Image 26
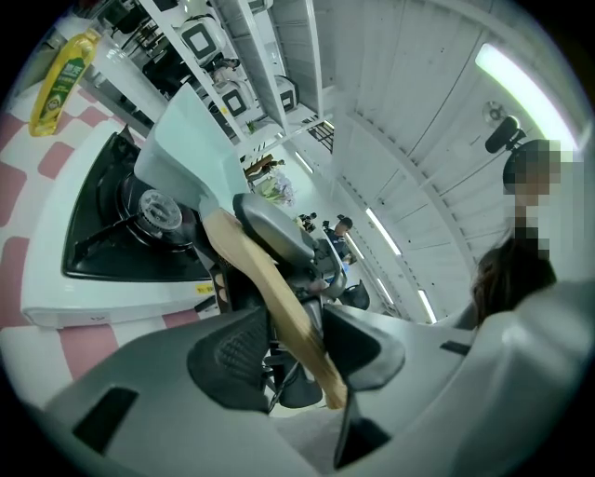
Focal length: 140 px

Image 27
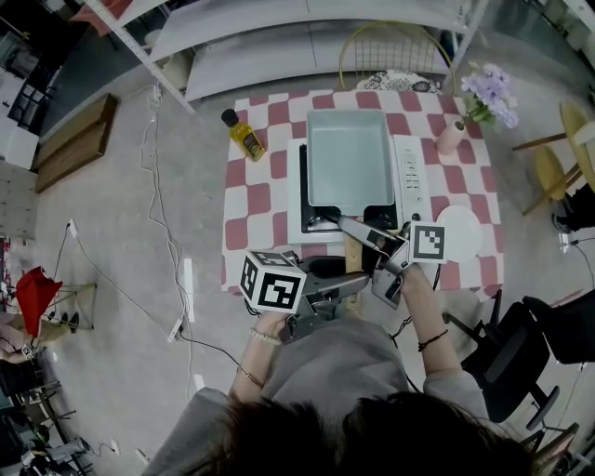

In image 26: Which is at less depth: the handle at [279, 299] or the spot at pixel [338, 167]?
handle at [279, 299]

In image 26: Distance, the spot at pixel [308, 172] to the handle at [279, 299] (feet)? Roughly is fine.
17

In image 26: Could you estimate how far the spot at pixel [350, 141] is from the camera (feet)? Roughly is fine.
8

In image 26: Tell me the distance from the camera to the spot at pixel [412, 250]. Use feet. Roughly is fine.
9

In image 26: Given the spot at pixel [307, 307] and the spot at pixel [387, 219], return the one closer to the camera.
spot at pixel [307, 307]

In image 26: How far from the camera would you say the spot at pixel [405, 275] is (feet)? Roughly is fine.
10

